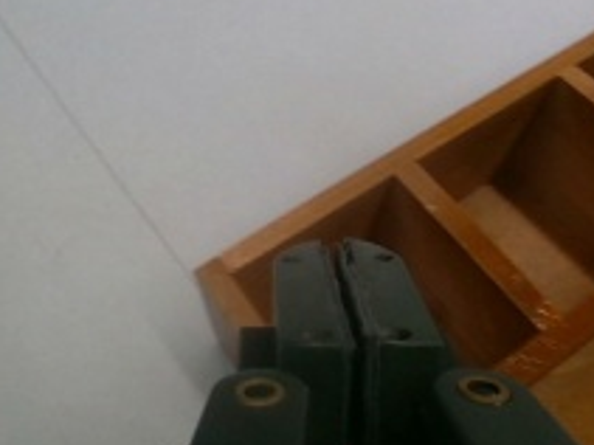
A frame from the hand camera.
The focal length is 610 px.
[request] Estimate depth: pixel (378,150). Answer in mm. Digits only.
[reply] 240
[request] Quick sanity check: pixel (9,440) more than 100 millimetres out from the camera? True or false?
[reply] true
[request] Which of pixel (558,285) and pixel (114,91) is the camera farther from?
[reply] pixel (114,91)
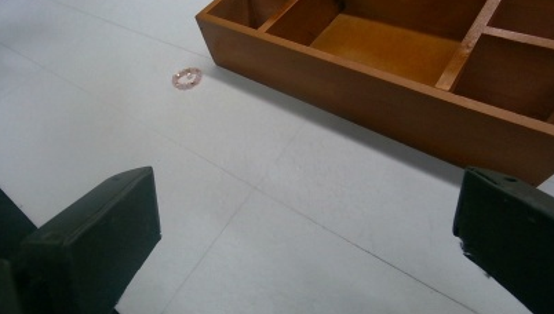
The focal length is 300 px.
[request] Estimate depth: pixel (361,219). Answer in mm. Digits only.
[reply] 183
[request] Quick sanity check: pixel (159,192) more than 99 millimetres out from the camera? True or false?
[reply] true
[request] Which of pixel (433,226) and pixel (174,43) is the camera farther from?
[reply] pixel (174,43)
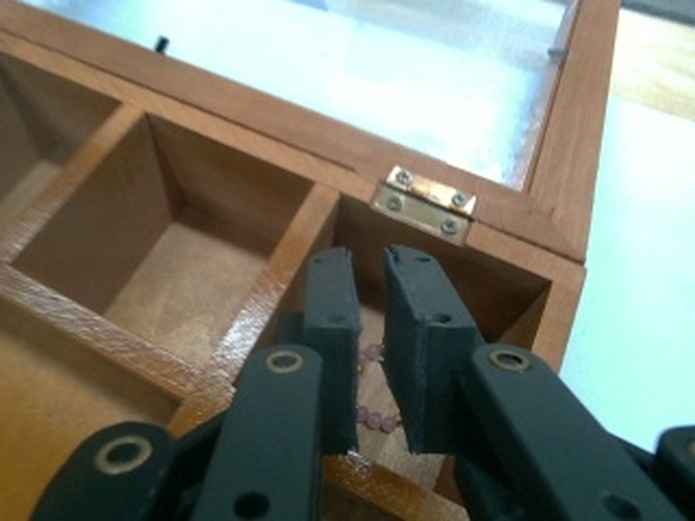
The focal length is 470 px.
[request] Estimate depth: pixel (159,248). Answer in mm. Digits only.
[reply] 166
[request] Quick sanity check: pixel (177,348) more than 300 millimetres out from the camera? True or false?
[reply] false
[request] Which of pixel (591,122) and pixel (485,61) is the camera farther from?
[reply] pixel (485,61)
